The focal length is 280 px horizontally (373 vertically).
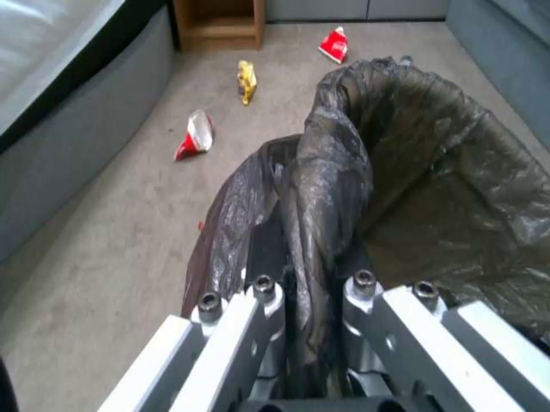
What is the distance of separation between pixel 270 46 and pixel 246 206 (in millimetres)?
1357

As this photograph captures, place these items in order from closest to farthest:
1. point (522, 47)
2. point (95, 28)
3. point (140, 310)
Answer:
point (140, 310)
point (95, 28)
point (522, 47)

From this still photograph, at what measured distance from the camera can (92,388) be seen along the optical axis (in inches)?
17.50

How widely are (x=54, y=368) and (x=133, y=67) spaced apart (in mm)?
734

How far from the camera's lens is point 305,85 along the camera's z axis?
1.121 metres

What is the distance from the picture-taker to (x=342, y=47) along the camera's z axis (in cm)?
122.5

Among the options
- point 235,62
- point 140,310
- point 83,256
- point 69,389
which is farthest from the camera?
point 235,62

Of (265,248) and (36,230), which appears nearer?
(265,248)

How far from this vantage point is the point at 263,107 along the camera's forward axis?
101.8cm

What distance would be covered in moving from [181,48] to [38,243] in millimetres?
993

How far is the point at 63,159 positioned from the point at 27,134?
0.094 meters

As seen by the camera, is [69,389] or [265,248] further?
[69,389]

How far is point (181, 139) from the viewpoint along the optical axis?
905 millimetres

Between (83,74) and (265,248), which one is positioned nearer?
(265,248)

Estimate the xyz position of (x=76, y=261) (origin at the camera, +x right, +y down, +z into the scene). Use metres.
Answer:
(-0.433, 0.084, 0.617)

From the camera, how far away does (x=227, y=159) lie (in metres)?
0.824

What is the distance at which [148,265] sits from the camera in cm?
59.3

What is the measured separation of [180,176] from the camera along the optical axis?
776 millimetres

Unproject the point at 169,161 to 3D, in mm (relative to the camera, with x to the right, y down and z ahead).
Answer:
(-302, -109, 828)

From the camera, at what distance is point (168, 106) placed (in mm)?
1040

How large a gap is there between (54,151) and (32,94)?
11.6 centimetres

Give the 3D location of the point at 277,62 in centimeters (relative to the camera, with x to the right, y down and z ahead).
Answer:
(2.4, -50.6, 126.5)

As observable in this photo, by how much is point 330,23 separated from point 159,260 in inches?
55.53
